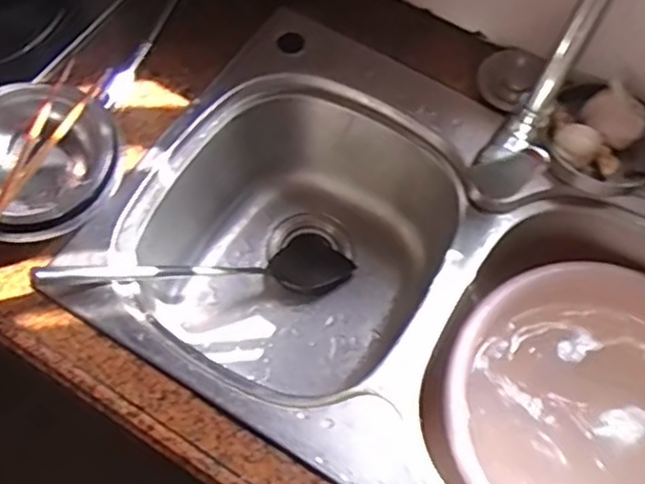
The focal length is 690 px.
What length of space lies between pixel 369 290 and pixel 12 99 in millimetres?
434

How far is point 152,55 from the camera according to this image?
74.5cm

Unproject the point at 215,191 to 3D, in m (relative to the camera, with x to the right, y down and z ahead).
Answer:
(-0.123, -0.058, 0.795)

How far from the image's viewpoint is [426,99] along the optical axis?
2.404 ft

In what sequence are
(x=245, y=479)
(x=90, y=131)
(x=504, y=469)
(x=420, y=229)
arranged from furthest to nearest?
(x=420, y=229) → (x=504, y=469) → (x=90, y=131) → (x=245, y=479)

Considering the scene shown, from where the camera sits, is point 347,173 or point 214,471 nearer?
point 214,471

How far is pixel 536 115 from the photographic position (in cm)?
61.5

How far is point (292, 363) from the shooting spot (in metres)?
0.778

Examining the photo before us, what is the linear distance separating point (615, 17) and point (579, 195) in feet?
0.728

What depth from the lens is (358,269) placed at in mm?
832

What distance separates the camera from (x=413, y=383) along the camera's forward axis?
61.8 cm

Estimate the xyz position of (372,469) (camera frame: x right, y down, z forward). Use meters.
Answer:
(0.042, 0.189, 0.566)

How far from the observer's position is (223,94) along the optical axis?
720mm

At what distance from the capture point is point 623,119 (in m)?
0.681

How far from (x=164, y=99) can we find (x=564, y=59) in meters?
0.405

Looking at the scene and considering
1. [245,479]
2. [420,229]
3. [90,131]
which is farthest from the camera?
[420,229]

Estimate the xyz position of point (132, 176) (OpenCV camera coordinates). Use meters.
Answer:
(-0.188, -0.065, 0.684)

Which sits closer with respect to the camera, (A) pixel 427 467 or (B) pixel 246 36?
(A) pixel 427 467

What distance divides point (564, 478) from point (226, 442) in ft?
1.194

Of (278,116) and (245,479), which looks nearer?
(245,479)

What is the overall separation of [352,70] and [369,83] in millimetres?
23

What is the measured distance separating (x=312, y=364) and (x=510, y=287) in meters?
0.235

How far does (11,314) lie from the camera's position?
63.1 centimetres
